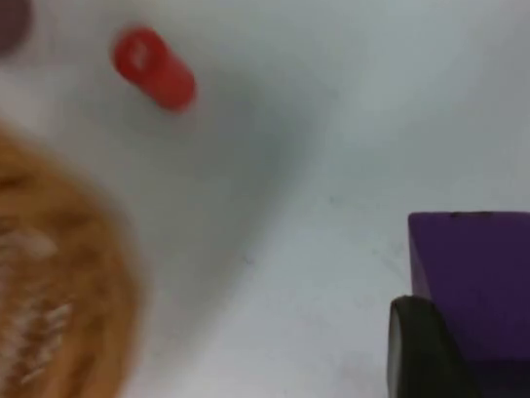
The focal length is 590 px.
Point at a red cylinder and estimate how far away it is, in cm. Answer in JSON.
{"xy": [155, 69], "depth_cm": 33.8}
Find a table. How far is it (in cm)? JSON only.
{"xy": [359, 76], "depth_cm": 39.8}
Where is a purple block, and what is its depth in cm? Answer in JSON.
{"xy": [495, 282], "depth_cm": 13.8}
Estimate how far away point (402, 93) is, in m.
0.393
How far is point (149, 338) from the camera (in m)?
0.374
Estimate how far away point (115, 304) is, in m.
0.343
